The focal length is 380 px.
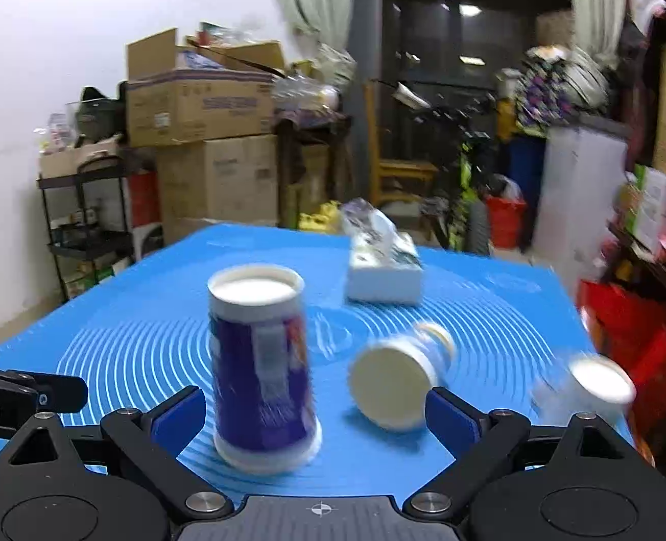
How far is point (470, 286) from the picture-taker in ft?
1.734

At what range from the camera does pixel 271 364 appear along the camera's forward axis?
21.1cm

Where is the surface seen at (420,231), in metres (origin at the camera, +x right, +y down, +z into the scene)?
(0.537, -0.246, 2.318)

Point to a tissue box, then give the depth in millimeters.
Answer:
(384, 272), 455 millimeters

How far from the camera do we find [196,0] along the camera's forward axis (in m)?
1.520

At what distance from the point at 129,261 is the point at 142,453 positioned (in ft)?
4.438

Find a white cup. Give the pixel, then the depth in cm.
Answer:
(394,384), 26.3 cm

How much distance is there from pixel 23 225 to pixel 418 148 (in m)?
2.868

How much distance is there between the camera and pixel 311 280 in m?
0.529

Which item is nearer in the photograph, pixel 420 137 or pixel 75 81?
pixel 75 81

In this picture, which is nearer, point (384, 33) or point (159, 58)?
point (159, 58)

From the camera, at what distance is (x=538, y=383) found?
0.995ft

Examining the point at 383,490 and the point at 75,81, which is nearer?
the point at 383,490

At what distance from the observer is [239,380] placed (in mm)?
211

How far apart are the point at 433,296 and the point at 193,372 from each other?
31.8 cm

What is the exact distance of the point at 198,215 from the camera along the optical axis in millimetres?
1167

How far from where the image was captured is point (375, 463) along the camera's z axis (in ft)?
0.789

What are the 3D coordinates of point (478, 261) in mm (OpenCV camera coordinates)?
(251, -20, 629)

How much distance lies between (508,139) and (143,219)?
2.144m
